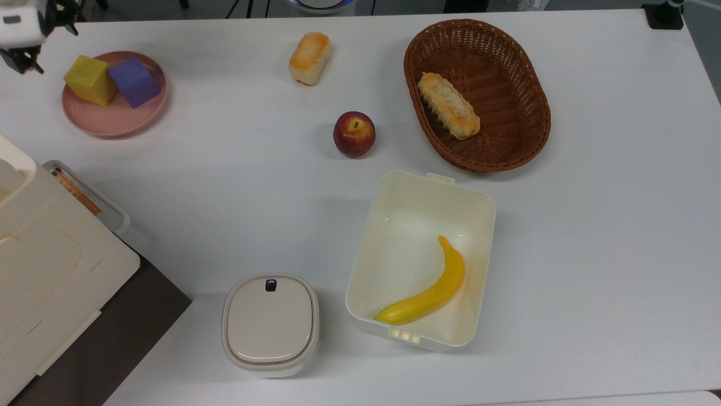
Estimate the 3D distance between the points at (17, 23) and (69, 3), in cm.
15.8
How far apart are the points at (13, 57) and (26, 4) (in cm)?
13.0
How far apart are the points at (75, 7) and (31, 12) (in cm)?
17.2
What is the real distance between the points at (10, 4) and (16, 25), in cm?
2.6
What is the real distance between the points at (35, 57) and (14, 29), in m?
0.15
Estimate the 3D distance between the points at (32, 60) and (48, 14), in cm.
10.9
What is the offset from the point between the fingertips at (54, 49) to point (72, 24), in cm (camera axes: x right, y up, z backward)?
4.1, 3.9, 1.7
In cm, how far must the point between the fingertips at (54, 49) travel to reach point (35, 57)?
6.6
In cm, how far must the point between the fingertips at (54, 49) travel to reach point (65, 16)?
6.9
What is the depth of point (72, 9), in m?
0.85
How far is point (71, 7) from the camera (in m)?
0.85
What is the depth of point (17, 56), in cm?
80.1
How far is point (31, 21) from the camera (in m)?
0.71
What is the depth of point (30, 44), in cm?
71.6
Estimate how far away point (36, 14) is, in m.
0.71
